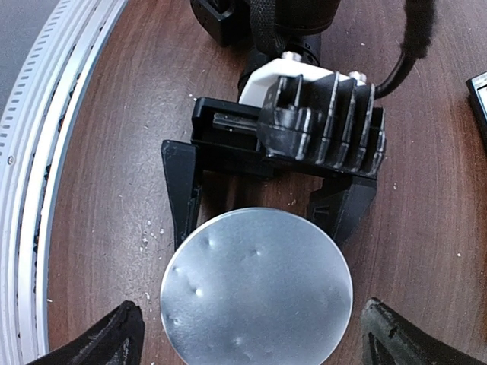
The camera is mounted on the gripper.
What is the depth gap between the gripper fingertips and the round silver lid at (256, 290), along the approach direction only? Around 9 millimetres to go.
